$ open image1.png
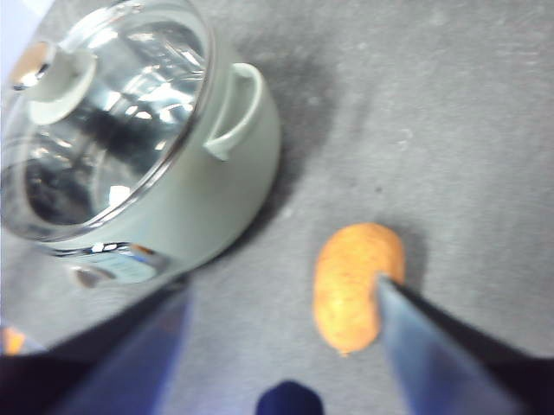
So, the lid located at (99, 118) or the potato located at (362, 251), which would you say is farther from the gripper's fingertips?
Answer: The lid
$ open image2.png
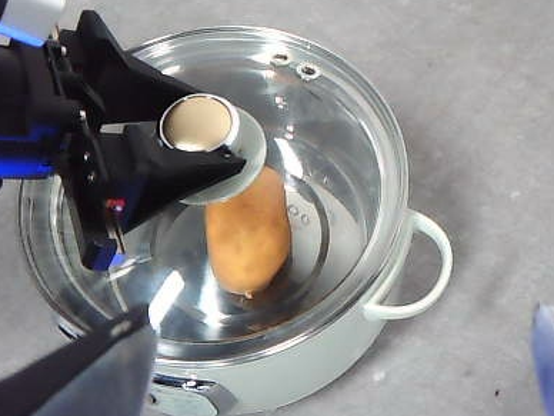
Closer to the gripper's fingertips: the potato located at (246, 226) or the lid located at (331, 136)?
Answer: The potato
